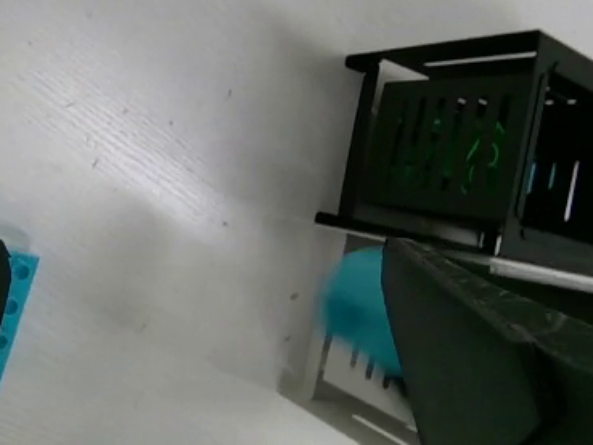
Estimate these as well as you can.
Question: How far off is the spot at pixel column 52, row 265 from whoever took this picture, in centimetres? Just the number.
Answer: 29.7

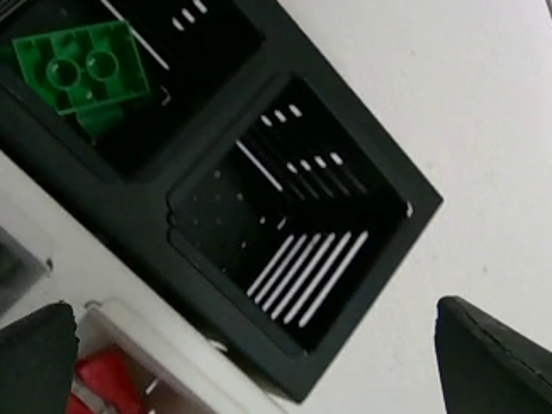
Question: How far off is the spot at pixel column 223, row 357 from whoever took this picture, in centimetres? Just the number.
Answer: 23.5

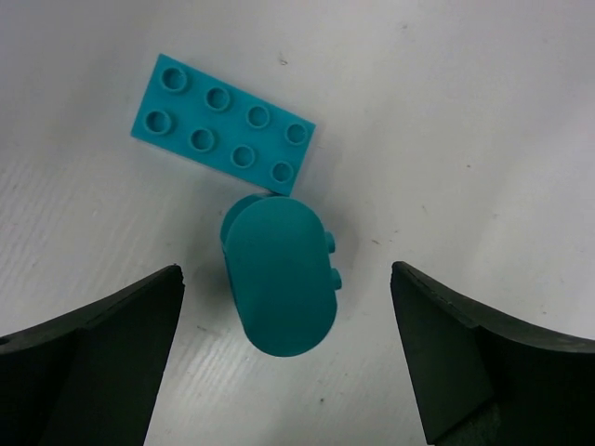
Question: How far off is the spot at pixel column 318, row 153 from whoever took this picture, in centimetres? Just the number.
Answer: 16.9

